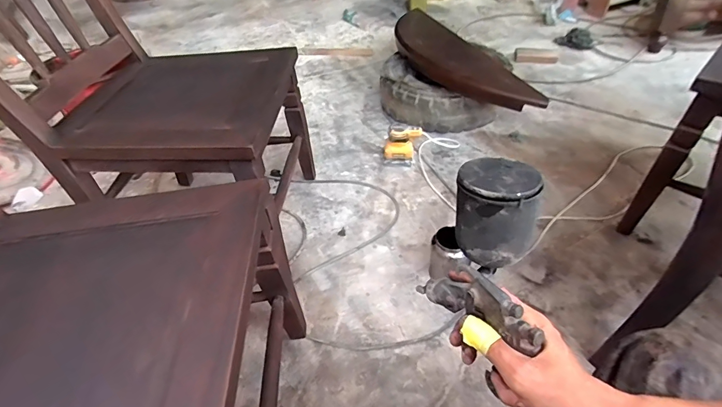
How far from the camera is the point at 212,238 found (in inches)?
21.53

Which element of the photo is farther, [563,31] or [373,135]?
[563,31]

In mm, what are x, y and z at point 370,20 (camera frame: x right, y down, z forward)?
(58, -1189, 2516)

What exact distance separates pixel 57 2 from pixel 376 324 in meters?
1.05

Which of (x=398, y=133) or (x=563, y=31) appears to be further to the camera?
(x=563, y=31)

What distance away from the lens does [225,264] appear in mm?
524

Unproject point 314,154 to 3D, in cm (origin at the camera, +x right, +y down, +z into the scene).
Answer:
(-17.9, -18.8, 149.7)

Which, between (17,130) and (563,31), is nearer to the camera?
(17,130)

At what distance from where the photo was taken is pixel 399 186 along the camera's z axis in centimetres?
133.3

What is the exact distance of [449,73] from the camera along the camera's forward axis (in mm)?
1538

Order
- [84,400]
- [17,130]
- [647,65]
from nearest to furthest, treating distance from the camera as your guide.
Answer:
[84,400] < [17,130] < [647,65]

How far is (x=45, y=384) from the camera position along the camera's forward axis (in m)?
0.41

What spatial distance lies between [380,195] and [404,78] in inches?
22.81

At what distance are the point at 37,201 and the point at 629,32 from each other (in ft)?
9.15

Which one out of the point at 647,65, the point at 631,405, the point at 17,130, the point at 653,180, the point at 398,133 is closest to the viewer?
the point at 631,405

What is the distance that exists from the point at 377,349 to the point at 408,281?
204mm

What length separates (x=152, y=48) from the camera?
2248mm

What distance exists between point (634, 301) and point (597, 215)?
30.2 centimetres

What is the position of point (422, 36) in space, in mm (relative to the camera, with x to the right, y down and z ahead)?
(272, -740, 1718)

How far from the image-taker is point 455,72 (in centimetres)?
153.0

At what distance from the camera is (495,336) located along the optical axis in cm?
36.3

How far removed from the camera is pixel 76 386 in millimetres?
411

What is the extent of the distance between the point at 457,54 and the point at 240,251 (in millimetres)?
1386
